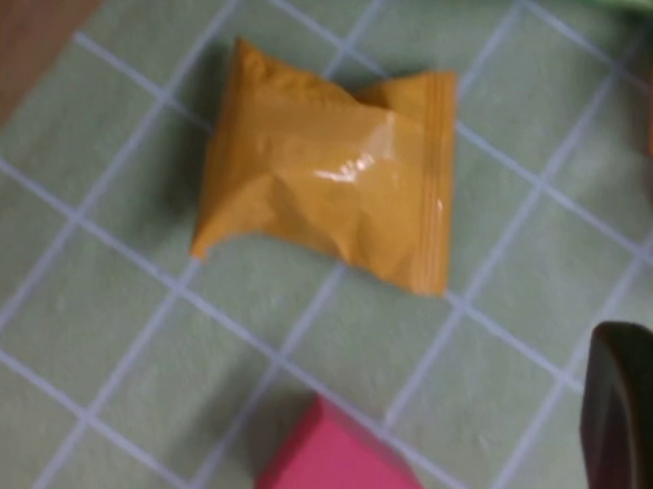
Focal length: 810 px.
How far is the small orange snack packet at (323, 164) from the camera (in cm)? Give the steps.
Physical size ~ 8.0 cm
Endpoints: (208, 146), (452, 186)
Apparent size = sqrt((452 - 208)**2 + (186 - 146)**2) = 247 px
Depth = focal length * physical size / apparent size = 810 * 8.0 / 247 = 26.2 cm
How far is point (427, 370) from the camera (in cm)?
27.5
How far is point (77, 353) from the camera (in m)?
0.270
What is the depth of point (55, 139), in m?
0.277
